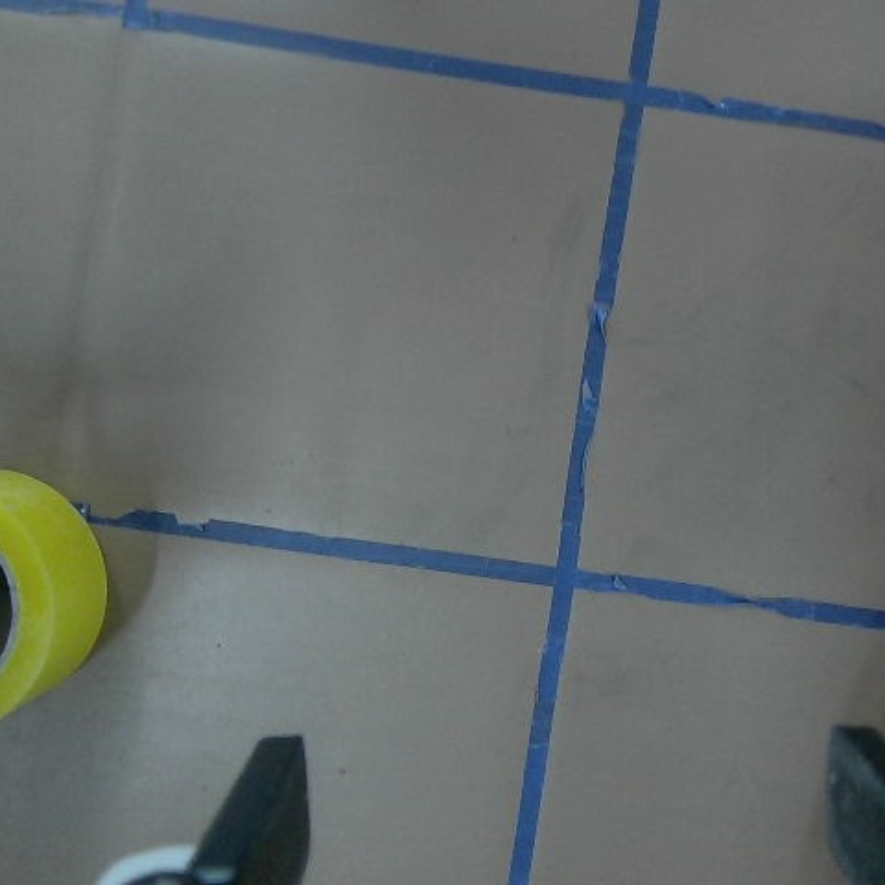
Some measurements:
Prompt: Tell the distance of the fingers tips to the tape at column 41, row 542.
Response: 11.6 inches

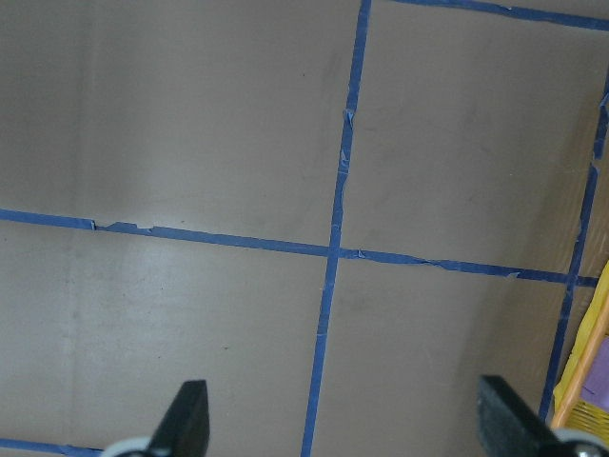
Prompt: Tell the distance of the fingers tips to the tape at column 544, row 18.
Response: 15.6 inches

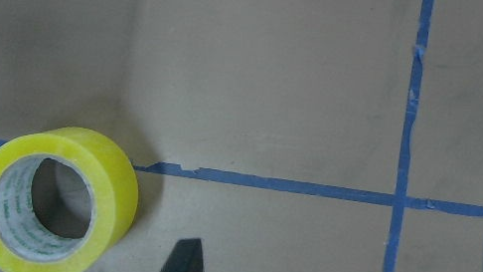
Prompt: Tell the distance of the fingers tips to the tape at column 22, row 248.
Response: 12.3 inches

